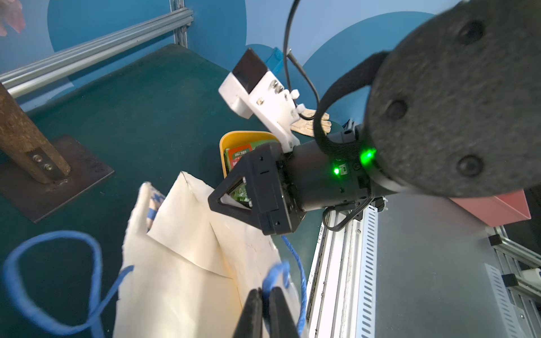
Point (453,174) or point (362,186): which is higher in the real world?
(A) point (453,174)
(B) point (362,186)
A
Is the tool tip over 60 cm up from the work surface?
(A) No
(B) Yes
A
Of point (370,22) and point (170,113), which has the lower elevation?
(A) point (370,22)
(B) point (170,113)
B
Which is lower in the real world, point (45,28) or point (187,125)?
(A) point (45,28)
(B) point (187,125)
B
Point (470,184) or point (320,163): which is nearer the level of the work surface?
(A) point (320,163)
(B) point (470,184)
A
